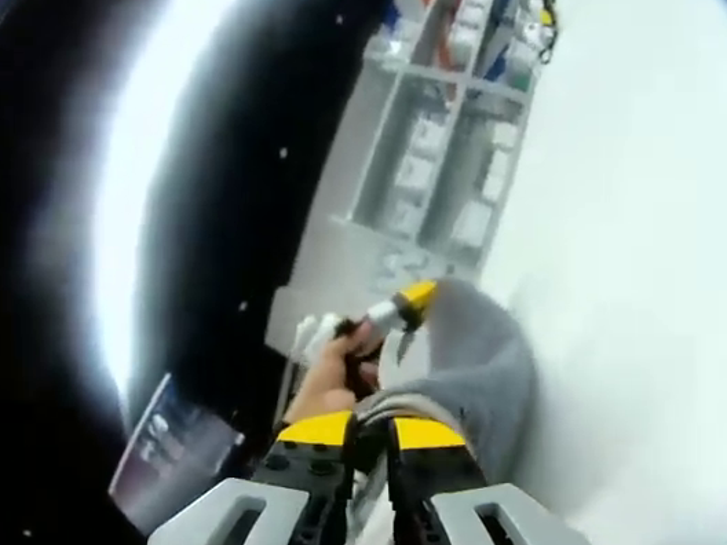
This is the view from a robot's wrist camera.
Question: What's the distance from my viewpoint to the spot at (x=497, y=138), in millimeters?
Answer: ~2443mm

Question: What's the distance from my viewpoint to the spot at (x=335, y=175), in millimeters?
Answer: ~3490mm

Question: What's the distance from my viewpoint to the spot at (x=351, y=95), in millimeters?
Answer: ~3308mm

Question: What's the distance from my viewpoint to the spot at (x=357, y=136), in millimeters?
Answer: ~3353mm

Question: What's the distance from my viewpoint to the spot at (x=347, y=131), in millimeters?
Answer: ~3374mm

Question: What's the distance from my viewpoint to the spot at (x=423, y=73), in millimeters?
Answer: ~2375mm

